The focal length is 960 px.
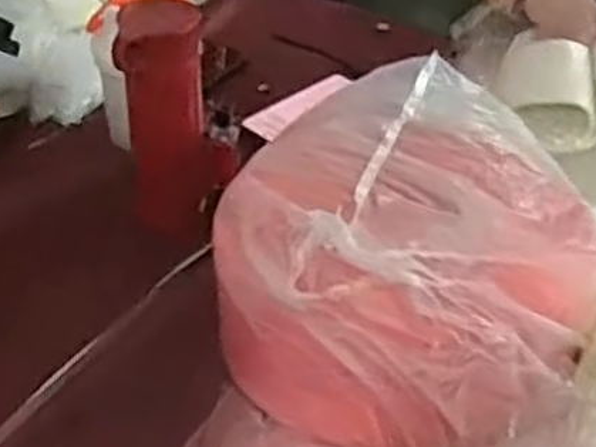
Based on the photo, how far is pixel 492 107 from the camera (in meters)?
0.79

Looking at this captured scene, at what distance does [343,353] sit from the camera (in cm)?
59.8

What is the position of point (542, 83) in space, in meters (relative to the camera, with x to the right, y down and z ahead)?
(0.238, -0.136, 0.932)

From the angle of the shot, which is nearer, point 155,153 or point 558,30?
point 155,153

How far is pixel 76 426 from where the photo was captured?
70.2 cm

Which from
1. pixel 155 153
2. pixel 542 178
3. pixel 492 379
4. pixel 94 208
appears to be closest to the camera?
pixel 492 379

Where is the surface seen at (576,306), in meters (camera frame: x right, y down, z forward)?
(0.191, 0.057, 0.654)

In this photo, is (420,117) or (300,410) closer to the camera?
(300,410)

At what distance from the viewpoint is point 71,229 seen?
95.1 centimetres

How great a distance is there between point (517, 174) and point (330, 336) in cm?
23.2

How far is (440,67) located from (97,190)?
0.39 metres

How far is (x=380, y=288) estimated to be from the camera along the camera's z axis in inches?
22.41

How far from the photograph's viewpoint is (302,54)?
1.19m

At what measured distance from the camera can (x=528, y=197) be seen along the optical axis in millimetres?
724

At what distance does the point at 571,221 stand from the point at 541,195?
3.2cm

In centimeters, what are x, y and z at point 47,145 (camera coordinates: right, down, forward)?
(-25.9, -8.0, 99.6)

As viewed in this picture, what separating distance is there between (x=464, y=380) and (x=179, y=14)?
389mm

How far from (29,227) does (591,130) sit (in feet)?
1.80

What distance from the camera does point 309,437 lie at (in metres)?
0.67

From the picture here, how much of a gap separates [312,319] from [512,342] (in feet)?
0.41

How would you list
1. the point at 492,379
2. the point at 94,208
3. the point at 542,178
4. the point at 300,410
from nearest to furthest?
the point at 492,379 → the point at 300,410 → the point at 542,178 → the point at 94,208

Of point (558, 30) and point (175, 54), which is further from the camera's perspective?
point (558, 30)

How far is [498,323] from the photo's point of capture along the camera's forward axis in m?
0.59
